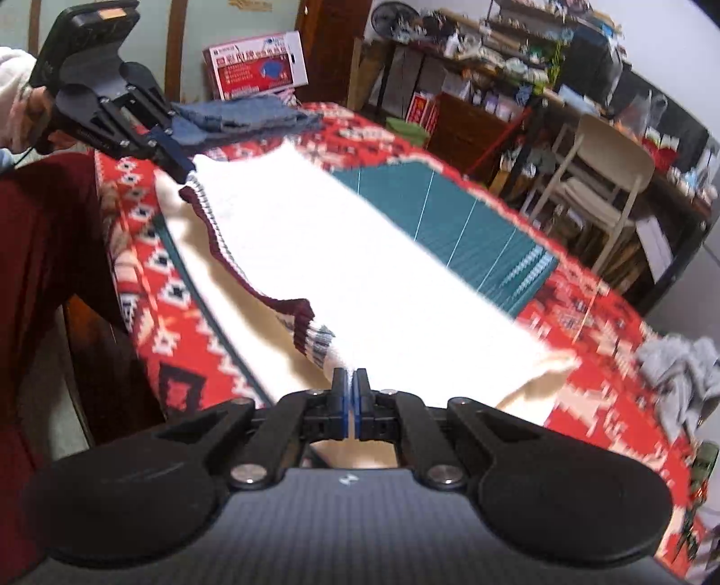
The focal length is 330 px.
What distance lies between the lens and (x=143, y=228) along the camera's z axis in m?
0.28

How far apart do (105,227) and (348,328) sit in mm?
278

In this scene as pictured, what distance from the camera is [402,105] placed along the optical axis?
2.26m

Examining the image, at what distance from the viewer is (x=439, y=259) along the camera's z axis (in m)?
0.35

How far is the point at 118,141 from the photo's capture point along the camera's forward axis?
0.20m

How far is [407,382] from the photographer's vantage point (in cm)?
21.7

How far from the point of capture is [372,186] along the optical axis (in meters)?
0.43

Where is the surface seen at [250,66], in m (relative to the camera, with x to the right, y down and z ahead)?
(-0.481, -1.143, 1.339)

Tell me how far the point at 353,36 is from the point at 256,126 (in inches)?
97.66

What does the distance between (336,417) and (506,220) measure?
0.48m

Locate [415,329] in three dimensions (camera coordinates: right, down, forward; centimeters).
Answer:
(5.2, 2.6, 25.1)

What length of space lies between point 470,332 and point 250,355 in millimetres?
172

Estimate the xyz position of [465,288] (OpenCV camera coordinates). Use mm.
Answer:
(113, -6, 305)

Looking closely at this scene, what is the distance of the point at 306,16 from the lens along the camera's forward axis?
4.459 feet

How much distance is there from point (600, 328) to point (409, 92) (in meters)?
2.44

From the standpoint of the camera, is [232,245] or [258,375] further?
[232,245]

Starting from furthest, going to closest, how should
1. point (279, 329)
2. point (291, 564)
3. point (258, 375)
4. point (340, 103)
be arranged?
point (340, 103) > point (279, 329) > point (258, 375) > point (291, 564)

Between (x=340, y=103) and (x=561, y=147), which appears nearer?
(x=561, y=147)

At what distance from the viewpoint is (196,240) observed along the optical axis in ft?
0.93

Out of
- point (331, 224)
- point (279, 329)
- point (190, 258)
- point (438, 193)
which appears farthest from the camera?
point (438, 193)

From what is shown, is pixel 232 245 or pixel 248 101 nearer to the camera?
pixel 232 245

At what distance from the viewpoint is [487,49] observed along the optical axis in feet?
4.67

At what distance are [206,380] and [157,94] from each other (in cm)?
28.0
